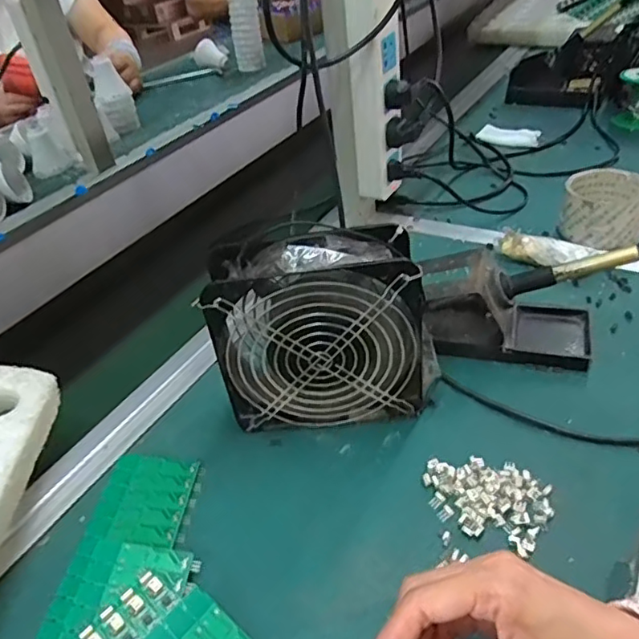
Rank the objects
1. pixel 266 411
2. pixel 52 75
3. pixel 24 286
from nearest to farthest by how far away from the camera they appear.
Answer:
1. pixel 266 411
2. pixel 24 286
3. pixel 52 75

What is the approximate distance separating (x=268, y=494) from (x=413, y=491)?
10.6 centimetres

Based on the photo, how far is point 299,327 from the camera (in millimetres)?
397

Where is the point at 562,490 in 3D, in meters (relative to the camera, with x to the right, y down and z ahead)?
(0.166, 0.117, 0.387)

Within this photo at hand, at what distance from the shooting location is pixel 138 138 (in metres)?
1.07

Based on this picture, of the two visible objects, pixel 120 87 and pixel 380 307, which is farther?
pixel 120 87

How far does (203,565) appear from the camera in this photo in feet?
1.23

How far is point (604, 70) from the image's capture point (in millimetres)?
977

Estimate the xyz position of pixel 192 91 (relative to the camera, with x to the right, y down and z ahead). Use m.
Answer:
(-0.288, -0.516, 1.279)

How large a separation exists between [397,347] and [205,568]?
199 millimetres

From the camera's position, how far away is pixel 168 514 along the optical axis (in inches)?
15.97

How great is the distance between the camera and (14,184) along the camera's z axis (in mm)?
861

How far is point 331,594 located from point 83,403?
288mm

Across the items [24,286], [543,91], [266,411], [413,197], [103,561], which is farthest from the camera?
[543,91]

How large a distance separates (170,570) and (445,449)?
209 mm

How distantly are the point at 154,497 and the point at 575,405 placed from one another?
1.079 feet

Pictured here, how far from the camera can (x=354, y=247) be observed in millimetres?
406

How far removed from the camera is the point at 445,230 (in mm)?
679

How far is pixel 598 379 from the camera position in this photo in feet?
1.52

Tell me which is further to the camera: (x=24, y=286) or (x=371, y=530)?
(x=24, y=286)

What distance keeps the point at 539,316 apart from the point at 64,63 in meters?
0.78

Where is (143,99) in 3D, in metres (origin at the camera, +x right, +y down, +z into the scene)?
(-0.391, -0.489, 1.256)
